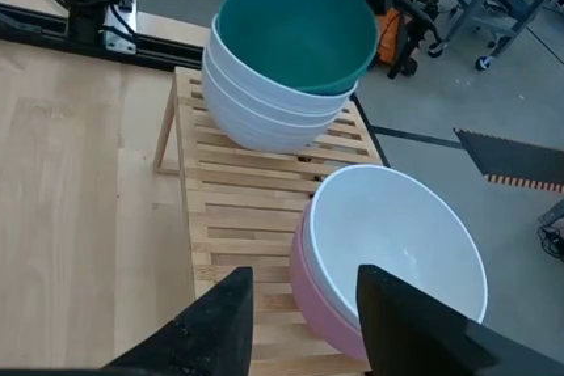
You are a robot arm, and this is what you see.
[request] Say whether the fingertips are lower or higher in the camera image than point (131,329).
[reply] higher
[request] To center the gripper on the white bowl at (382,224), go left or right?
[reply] right
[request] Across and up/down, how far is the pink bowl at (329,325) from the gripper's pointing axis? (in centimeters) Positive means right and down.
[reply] 3.4, 11.9
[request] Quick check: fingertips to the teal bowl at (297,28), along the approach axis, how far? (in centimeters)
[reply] 38.0
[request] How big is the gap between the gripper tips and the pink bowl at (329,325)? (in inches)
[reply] 7.5
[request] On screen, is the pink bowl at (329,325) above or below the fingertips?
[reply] below
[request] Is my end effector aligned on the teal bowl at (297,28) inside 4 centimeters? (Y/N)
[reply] N
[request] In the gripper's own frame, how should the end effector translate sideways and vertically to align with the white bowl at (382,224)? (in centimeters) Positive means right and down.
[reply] 9.0, 8.4
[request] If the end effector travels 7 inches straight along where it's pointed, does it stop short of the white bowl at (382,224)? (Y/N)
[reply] Y
